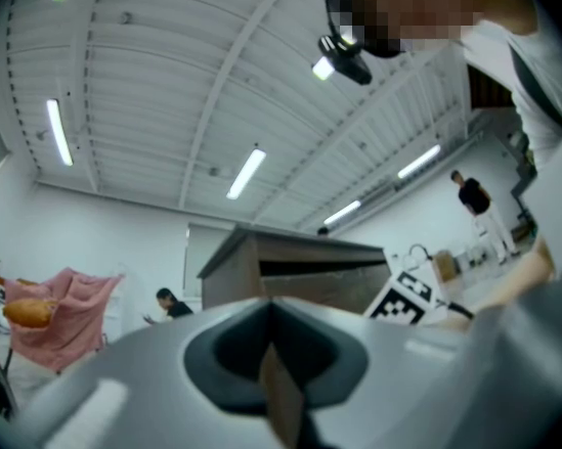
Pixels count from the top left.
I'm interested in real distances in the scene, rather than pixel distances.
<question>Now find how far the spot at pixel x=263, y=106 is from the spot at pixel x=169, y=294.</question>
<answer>2.59 meters.</answer>
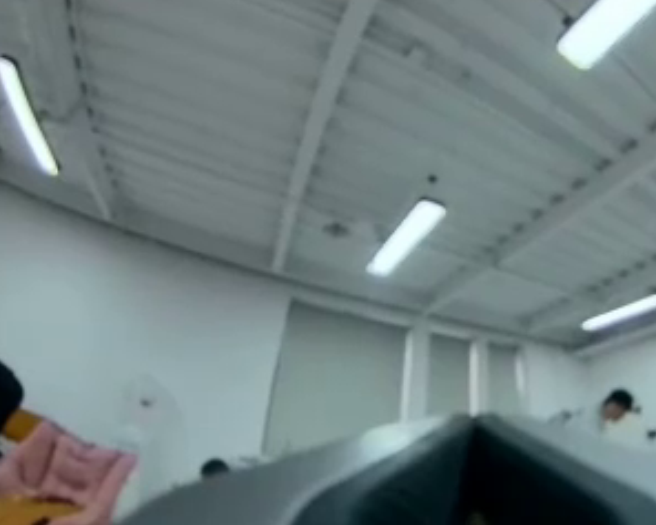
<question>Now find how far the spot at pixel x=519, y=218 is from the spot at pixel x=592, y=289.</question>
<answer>1.85 meters.</answer>
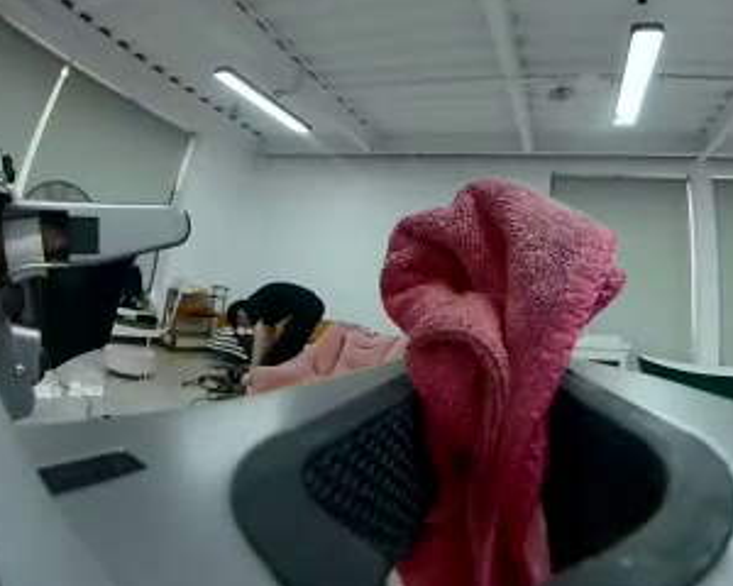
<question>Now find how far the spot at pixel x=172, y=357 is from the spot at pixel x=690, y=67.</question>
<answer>5.38 meters.</answer>
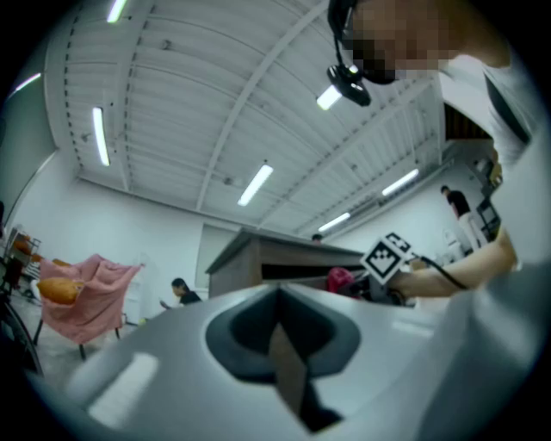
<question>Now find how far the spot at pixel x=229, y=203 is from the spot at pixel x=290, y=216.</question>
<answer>1.90 meters.</answer>
